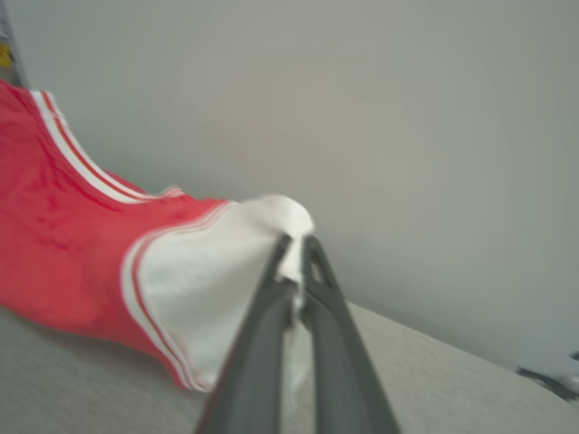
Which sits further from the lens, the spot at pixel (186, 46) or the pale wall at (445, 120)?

The spot at pixel (186, 46)

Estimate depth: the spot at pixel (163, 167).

571 millimeters

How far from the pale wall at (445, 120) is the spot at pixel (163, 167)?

483 millimeters

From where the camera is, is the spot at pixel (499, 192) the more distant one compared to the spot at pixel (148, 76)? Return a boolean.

False

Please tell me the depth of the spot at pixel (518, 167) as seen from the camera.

327 millimeters

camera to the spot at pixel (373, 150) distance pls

386 millimeters

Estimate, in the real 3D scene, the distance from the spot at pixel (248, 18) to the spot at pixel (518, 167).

362 millimeters

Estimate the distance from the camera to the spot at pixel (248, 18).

360 millimeters

